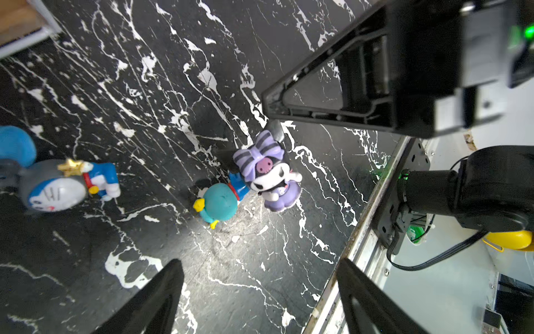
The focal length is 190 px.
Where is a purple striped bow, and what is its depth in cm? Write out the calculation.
Position in the image: (266, 147)
Edge pixels: (239, 169), (276, 142)
Span in the image = √((276 − 239)² + (169 − 142)²) = 46 px
True span ≈ 3.0 cm
Distance = focal length × true span / span in the image = 190 × 3.0 / 46 = 12.4 cm
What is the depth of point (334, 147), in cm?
25.2
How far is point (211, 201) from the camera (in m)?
0.145
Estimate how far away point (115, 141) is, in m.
0.139
